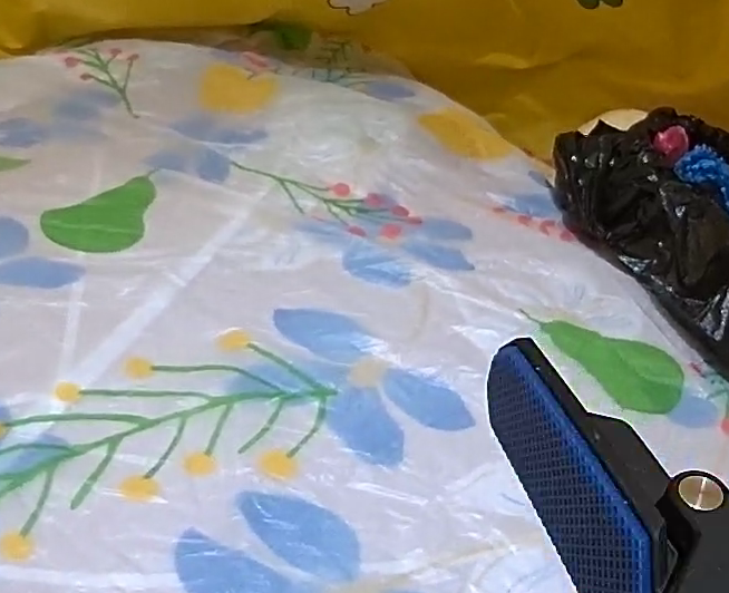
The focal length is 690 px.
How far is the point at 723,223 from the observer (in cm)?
37.0

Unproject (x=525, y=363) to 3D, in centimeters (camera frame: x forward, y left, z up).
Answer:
(10.9, -2.6, -1.1)

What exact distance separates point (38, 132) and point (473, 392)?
348 millimetres

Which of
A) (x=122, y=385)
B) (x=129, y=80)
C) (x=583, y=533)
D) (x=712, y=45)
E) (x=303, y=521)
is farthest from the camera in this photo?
(x=712, y=45)

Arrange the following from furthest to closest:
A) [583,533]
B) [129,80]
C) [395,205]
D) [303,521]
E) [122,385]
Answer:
1. [129,80]
2. [395,205]
3. [122,385]
4. [303,521]
5. [583,533]

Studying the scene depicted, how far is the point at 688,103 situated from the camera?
0.62 meters

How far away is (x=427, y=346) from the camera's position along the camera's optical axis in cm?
32.3

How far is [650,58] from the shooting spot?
0.62m

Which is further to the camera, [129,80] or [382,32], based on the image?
[382,32]

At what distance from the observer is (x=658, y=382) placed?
0.33m

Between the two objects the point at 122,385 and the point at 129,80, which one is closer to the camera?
the point at 122,385

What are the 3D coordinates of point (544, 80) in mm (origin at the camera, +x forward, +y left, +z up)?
(720, -210, 231)

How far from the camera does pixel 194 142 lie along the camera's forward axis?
0.46 metres

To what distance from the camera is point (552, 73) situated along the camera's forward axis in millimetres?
713

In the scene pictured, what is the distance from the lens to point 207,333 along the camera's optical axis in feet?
0.98

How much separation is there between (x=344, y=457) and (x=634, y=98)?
0.56 meters

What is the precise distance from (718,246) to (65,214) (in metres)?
0.39

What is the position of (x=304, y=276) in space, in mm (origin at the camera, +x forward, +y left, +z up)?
(354, 31, 10)

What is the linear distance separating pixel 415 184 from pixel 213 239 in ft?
0.52

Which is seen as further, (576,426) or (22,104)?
(22,104)

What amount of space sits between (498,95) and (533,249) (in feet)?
1.21

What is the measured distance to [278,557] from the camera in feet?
0.70

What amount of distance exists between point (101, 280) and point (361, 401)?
140 mm
